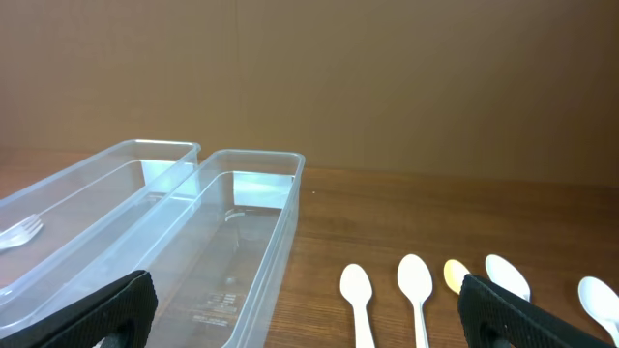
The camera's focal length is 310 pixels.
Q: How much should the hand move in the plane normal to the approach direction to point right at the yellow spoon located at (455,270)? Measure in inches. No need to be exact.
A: 7 inches to the right, 7 inches down.
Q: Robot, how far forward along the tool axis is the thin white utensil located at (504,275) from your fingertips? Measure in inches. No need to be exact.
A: About 8 inches.
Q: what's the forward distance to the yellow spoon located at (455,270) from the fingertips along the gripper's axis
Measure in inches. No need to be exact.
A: About 8 inches.
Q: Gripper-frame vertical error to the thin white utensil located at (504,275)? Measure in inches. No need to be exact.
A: 7 inches down.
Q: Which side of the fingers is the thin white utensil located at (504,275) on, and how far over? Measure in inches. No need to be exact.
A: 9 inches to the right.
